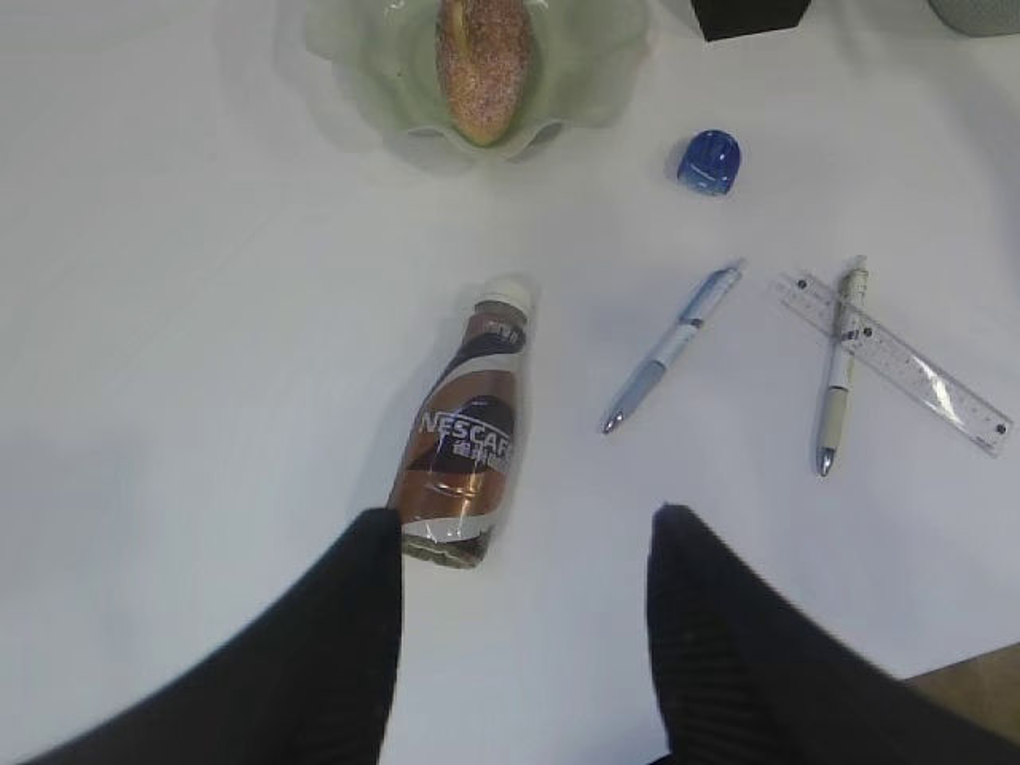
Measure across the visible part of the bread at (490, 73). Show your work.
Real size ≈ 5.5 cm
Endpoints: (439, 73), (526, 73)
Apparent size = 526 - 439 = 87 px
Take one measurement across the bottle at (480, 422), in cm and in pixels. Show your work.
Real size ≈ 5.1 cm
Endpoints: (424, 405), (513, 433)
Apparent size = sqrt((513 - 424)^2 + (433 - 405)^2) = 93 px
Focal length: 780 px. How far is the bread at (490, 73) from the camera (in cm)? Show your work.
Distance = focal length * real size / apparent size = 780 * 5.5 / 87 = 49.3 cm
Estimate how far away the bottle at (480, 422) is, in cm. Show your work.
Distance = focal length * real size / apparent size = 780 * 5.1 / 93 = 42.8 cm
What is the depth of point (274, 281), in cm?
49.0
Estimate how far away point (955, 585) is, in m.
0.45
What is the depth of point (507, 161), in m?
0.53
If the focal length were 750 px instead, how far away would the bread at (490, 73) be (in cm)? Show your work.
Distance = focal length * real size / apparent size = 750 * 5.5 / 87 = 47.4 cm
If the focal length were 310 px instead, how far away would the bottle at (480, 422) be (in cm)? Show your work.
Distance = focal length * real size / apparent size = 310 * 5.1 / 93 = 17.0 cm
